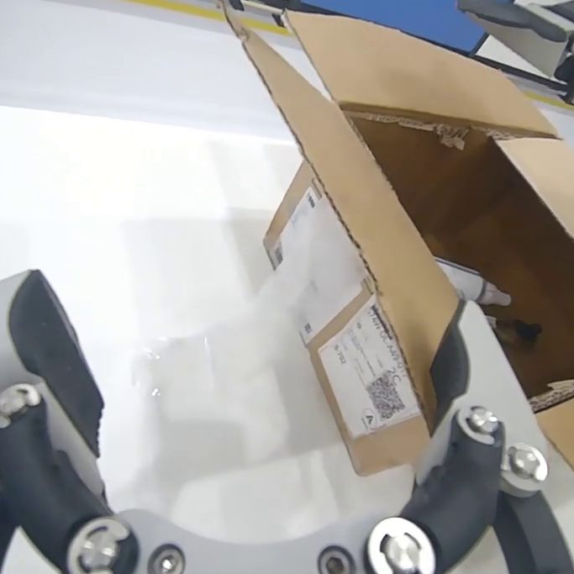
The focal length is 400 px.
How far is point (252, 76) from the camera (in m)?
1.912
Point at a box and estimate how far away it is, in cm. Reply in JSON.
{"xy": [426, 151], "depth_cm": 37.4}
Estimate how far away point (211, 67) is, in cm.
184.6
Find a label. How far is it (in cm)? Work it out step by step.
Location: (362, 360)
Edges: (348, 324), (387, 426)
Span in the image = sqrt((387 - 348)^2 + (426 - 324)^2) = 109 px
Actual span ≈ 7.5 cm
Depth = focal length * actual span / span in the image = 400 * 7.5 / 109 = 27.5 cm
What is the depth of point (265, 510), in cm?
27.3
